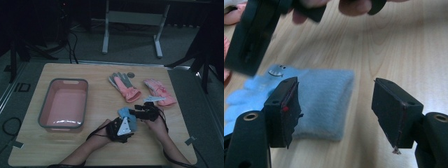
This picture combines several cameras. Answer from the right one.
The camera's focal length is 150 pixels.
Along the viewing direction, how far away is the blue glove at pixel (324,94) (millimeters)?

About 122 mm.

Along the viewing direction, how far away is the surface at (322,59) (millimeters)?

About 184 mm.

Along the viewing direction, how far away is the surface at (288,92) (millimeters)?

About 80 mm.

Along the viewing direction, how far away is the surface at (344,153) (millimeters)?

About 122 mm.

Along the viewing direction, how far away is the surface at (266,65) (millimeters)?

About 197 mm.

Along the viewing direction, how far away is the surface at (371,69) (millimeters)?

About 164 mm.

